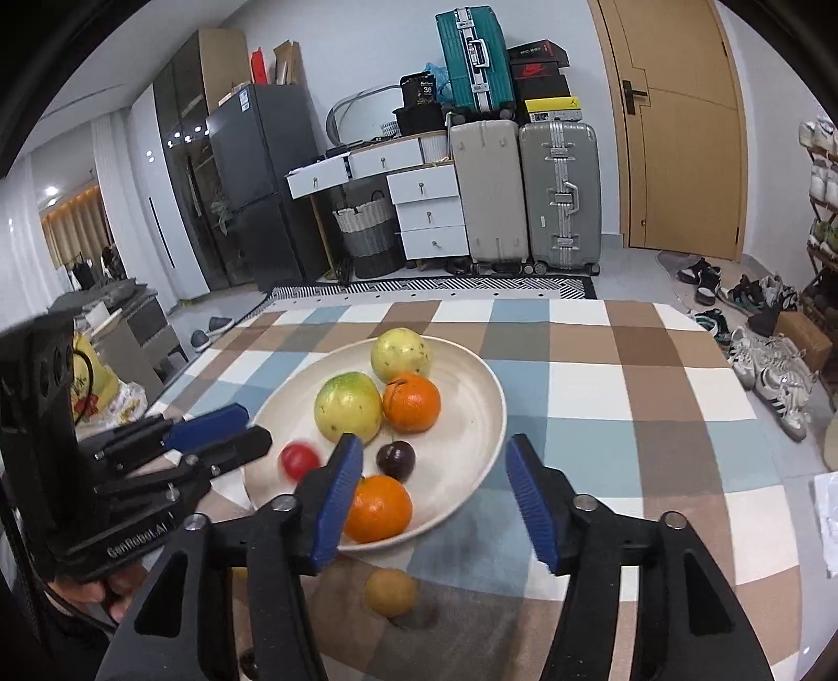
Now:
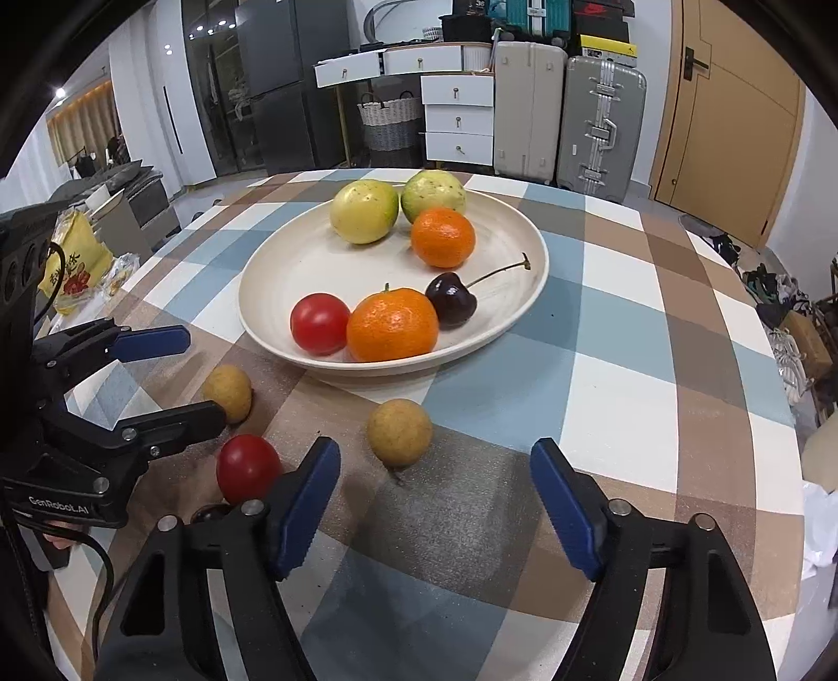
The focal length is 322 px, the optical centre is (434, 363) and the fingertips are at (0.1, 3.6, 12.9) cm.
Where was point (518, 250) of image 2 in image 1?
[481, 397]
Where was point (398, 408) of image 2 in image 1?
[386, 579]
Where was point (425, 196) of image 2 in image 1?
[389, 363]
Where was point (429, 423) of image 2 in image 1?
[413, 585]
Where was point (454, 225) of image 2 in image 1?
[418, 394]
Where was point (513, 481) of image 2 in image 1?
[492, 616]
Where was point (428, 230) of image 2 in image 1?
[396, 403]
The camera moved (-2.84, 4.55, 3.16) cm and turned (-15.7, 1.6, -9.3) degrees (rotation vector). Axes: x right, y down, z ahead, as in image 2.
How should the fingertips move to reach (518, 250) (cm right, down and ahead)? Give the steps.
Match in image 1: (481, 397)
Lens distortion: too large to triangulate
Depth ≈ 21.6 cm
Right of the camera ≈ 6.0 cm
Down from the camera ≈ -8.1 cm
From the fingertips = (right, down, depth) − fingertips = (6.0, -8.1, 21.6) − (0.1, 3.6, 12.9) = (5.9, -11.7, 8.7) cm
Between the fingers? no
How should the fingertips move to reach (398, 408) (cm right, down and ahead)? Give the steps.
Match in image 1: (386, 579)
Lens distortion: too large to triangulate
Depth ≈ 12.7 cm
Right of the camera = (x − centre x) × depth ÷ focal length = (398 − 434) × 12.7 ÷ 322 = -1.4 cm
Down from the camera = (y − centre y) × depth ÷ focal length = (408 − 363) × 12.7 ÷ 322 = 1.8 cm
From the fingertips = (right, down, depth) − fingertips = (-1.4, 1.8, 12.7) − (0.1, 3.6, 12.9) = (-1.5, -1.8, -0.2) cm
Between the fingers? no
